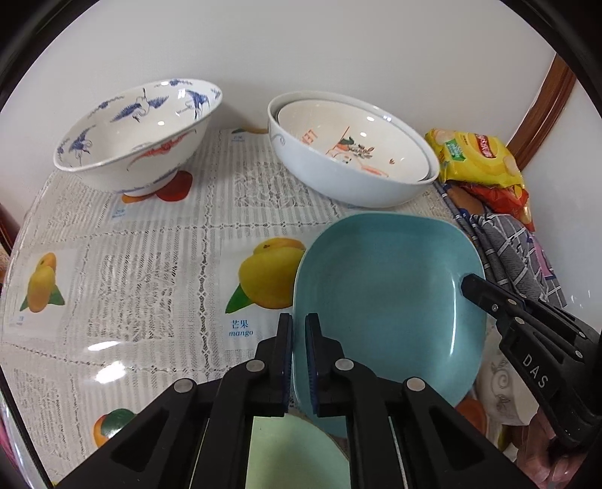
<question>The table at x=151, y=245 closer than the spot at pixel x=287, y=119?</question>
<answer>yes</answer>
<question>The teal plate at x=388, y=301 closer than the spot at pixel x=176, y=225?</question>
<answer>yes</answer>
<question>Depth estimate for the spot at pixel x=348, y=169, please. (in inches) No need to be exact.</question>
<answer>6 inches</answer>
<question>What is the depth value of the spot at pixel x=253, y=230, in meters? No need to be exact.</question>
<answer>0.20 meters</answer>
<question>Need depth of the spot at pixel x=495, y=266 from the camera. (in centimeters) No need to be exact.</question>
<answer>21 centimeters</answer>
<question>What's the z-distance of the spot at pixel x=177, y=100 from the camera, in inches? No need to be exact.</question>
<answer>8 inches</answer>
